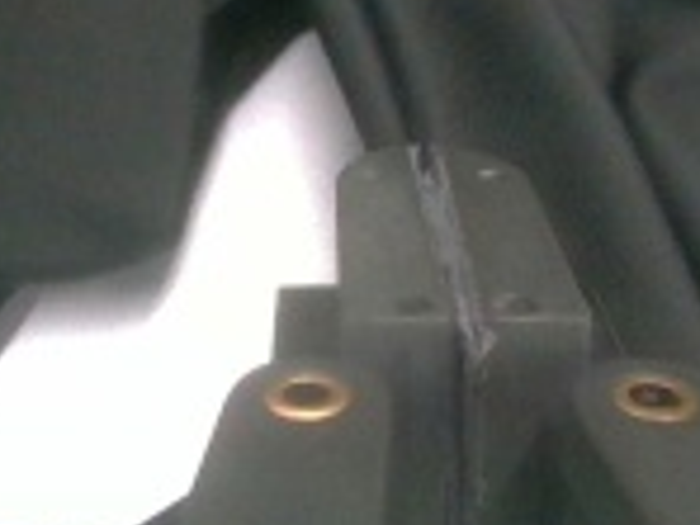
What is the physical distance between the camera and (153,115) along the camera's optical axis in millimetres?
127

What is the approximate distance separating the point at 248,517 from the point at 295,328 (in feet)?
0.09

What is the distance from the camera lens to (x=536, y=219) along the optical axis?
9.4 cm

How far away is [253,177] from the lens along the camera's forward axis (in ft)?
0.42

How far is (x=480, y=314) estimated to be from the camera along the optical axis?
79mm

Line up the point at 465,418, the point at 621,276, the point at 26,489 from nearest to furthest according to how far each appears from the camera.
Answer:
the point at 465,418 < the point at 26,489 < the point at 621,276

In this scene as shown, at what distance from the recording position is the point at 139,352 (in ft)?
0.34

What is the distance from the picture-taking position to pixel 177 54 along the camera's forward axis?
0.14 metres

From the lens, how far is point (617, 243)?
6.09 inches

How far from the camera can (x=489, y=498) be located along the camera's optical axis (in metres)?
0.08

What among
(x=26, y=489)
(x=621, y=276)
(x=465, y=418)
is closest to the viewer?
(x=465, y=418)

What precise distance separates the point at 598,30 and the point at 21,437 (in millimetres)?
120

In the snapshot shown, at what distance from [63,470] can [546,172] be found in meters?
0.09

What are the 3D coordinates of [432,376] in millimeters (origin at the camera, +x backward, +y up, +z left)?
(-80, -9, -6)

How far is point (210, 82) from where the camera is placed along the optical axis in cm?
13.7

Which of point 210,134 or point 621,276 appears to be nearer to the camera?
point 210,134

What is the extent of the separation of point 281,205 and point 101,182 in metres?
0.02

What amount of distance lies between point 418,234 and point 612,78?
0.317 feet

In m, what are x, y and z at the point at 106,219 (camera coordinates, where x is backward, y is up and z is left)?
(-0.113, 0.005, 0.027)

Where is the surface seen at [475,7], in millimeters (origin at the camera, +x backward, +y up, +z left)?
(-163, 41, -20)

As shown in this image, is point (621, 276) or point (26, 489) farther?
point (621, 276)

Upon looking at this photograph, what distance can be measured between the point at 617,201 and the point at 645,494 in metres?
0.10
